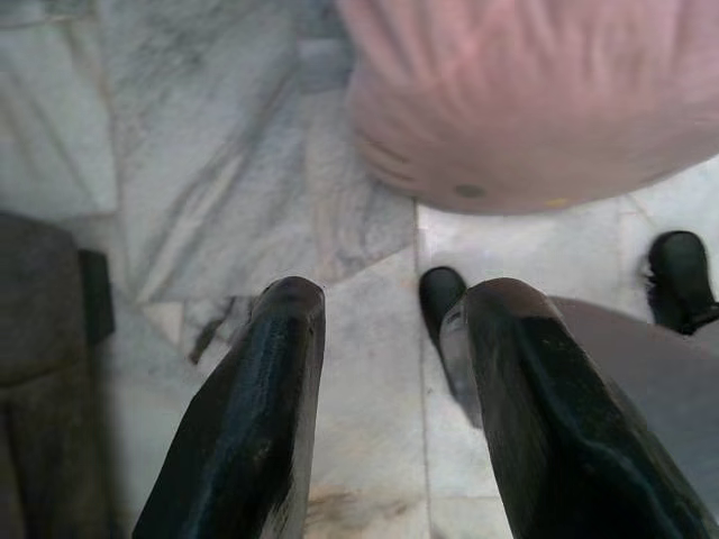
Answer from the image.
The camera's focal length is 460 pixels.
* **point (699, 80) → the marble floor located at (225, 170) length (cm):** 53.3
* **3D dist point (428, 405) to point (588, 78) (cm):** 45.4
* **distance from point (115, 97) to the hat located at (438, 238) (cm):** Not found.
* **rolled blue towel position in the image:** Rolled blue towel not visible.
